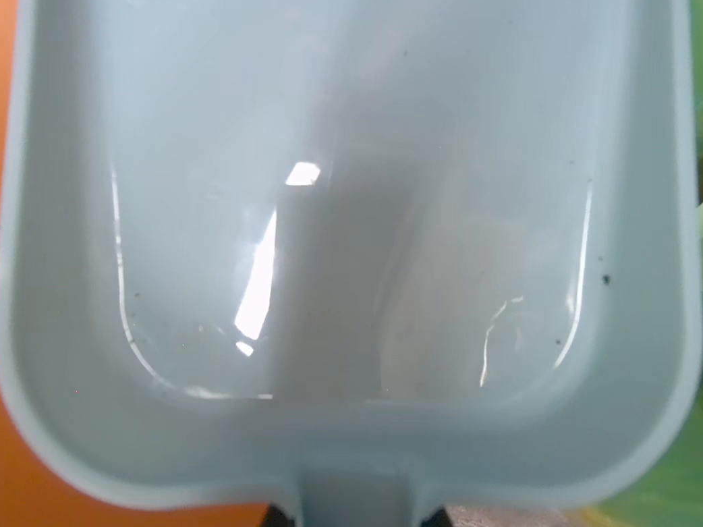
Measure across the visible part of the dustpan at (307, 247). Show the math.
Actual size ~ 12.3 cm
Opposite edges: (0, 227), (698, 273)
Size in pixels = sqrt((698 - 0)**2 + (273 - 227)**2) = 700 px
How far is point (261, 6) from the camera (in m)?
0.098
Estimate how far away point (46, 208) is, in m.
0.087
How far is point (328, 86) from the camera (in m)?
0.099
